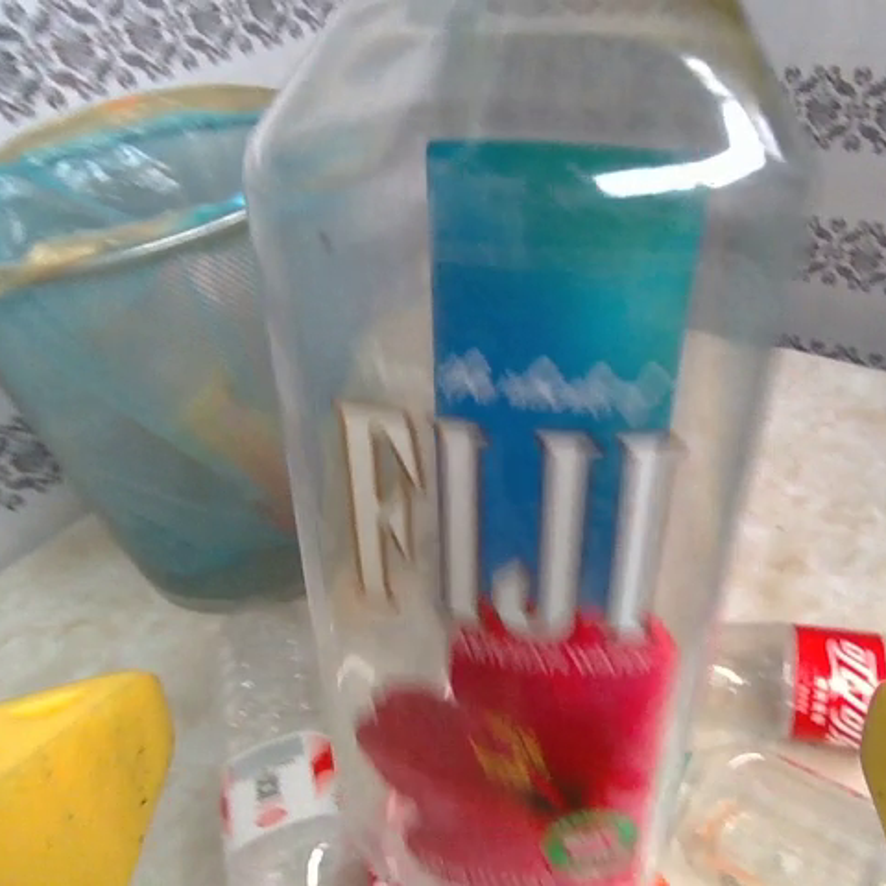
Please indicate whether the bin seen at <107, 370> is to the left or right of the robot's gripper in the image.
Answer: left
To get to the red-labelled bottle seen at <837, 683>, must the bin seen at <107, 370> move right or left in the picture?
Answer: right
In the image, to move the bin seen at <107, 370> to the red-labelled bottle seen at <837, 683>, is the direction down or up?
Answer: down
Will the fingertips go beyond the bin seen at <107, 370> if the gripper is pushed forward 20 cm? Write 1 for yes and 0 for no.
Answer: 0
